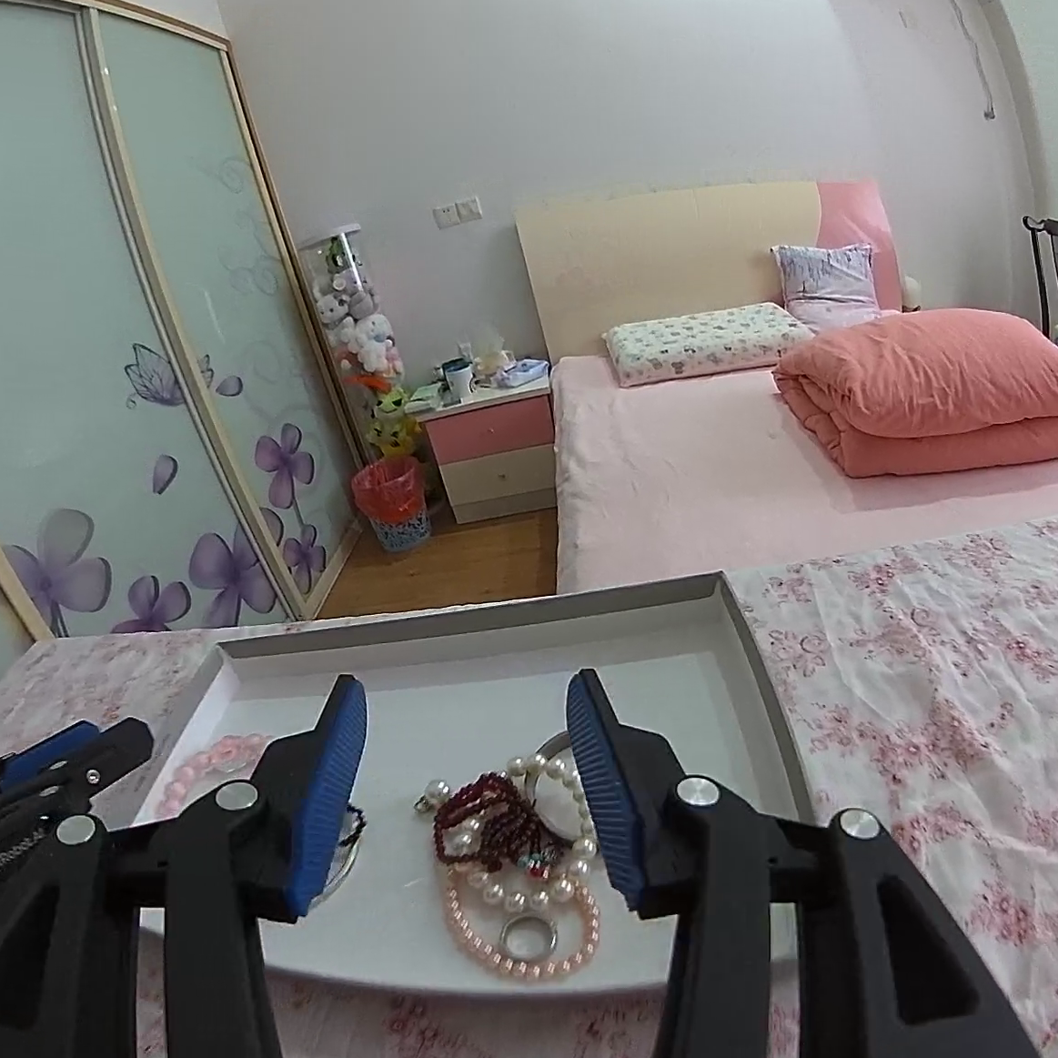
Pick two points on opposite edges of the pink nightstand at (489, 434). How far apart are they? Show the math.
Actual size ≈ 46.4 cm
Edges: (481, 389), (504, 515)
Size in pixels = √((504 − 481)² + (515 − 389)²) = 128 px
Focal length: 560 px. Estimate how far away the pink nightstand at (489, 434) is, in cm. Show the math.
Distance = focal length × actual size ÷ size in pixels = 560 × 46.4 ÷ 128 = 203.0 cm
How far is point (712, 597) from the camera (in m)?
0.284
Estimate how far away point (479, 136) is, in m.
1.663
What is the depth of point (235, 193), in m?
1.615
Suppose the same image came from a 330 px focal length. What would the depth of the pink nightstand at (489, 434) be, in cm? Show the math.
Distance = focal length × actual size ÷ size in pixels = 330 × 46.4 ÷ 128 = 119.6 cm
